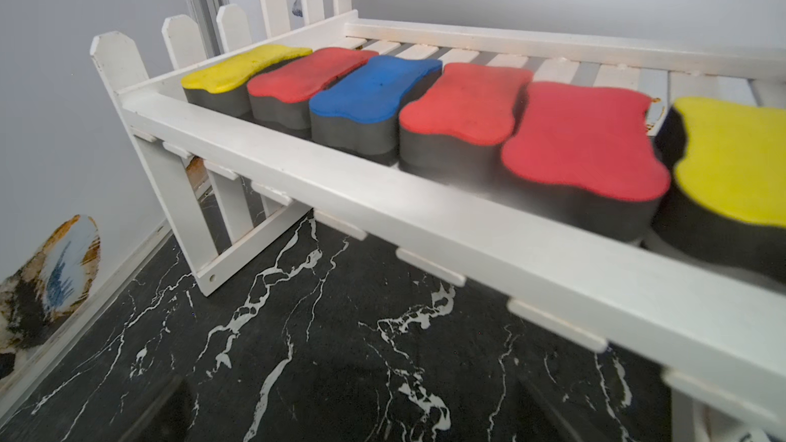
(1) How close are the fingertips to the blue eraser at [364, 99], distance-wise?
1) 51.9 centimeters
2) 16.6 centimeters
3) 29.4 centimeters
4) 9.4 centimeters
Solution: 4
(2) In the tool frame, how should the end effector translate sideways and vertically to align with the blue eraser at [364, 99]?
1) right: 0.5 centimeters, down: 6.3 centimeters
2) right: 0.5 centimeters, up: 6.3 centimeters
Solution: 2
